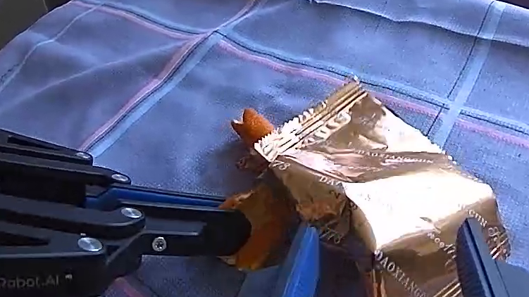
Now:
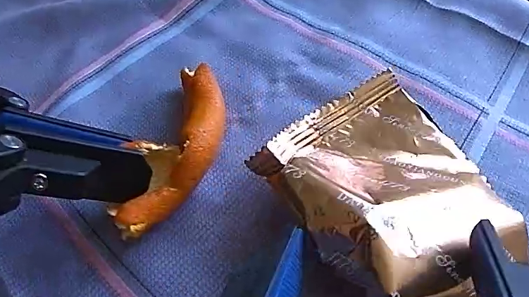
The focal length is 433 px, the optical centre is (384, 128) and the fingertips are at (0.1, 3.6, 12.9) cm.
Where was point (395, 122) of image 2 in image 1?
[365, 121]
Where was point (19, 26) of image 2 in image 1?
[35, 104]
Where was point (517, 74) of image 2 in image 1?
[476, 67]
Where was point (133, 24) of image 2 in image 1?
[133, 86]
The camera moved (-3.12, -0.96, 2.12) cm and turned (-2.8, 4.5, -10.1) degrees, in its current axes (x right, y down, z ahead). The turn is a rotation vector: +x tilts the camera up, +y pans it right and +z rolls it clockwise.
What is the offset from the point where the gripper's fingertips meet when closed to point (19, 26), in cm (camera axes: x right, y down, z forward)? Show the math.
Same point in image 1: (35, 104)
Lens distortion: too large to triangulate
Estimated depth: about 18.6 cm
Right of the camera: about -22.1 cm
Down from the camera: about -6.2 cm
Offset = (right, down, depth) - fingertips = (-22.1, -6.2, 18.6) - (0.1, 3.6, 12.9) = (-22.2, -9.8, 5.7) cm
If I closed now, would that point be between the fingertips? no
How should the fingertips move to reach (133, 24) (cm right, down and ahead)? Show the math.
Same point in image 1: (133, 86)
Lens distortion: large, but it mostly cancels out here
Corrected for the turn = (133, 86) rotated by (2.8, -4.5, 10.1) degrees = (97, 13)
Disparity in x = 97 - 133 = -36 px
Pixels from centre = 97 - 384 = -287 px
Depth = (focal length * move right - pixels from centre * move ahead) / disparity = (433 * (-3.12) - (-287) * 2.12) / (-36) = (-1350.96 - (-608.44)) / (-36) = -742.52 / (-36) = 20.6 cm
Right of the camera: about -13.9 cm
Down from the camera: about -5.8 cm
Offset = (right, down, depth) - fingertips = (-13.9, -5.8, 20.6) - (0.1, 3.6, 12.9) = (-14.0, -9.4, 7.7) cm
If I closed now, would that point be between the fingertips? no
